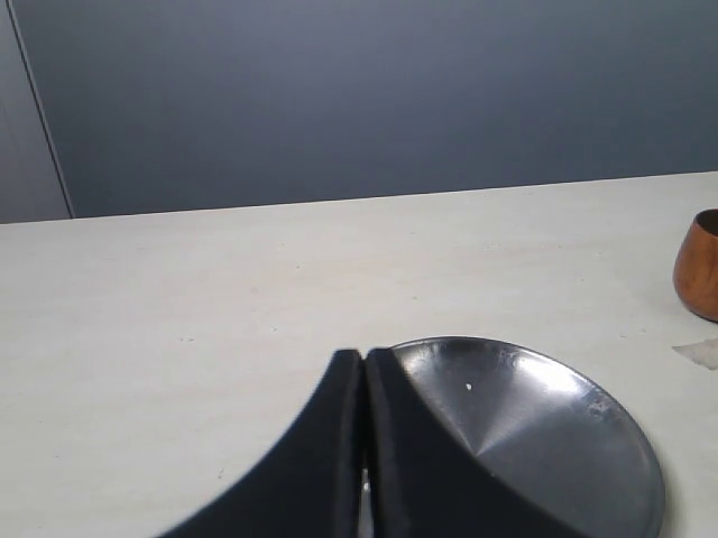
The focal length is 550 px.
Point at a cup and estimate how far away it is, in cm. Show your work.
Pixel: (698, 263)
Edges: (695, 215), (695, 314)
Size in the image = 314 - 215 = 99 px
Actual size ≈ 8.2 cm
Distance = focal length · actual size / size in the image = 550 · 8.2 / 99 = 45.6 cm
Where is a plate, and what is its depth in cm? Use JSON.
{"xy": [539, 438], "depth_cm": 34.6}
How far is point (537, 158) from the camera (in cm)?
92.4
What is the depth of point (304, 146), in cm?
88.0
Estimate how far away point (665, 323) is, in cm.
46.0
